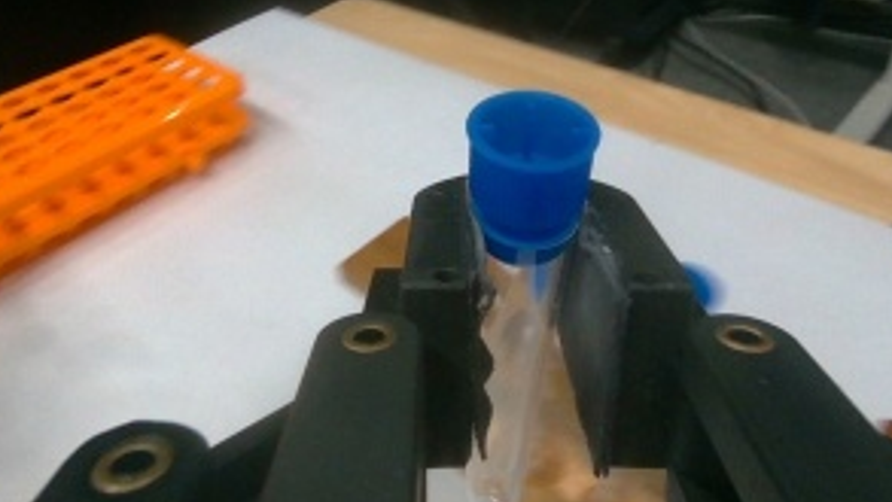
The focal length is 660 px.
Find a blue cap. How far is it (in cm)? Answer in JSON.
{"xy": [531, 132], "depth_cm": 7.0}
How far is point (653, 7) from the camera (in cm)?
172.5
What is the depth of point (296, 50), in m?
0.56
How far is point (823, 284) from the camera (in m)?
0.31
